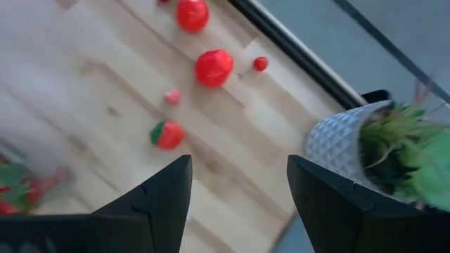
the strawberry grip opening - 0.04 meters
estimated 3D distance, the potted plant at (337, 152) to the strawberry at (167, 135) - 0.23 meters
the potted plant camera distance - 0.31 meters
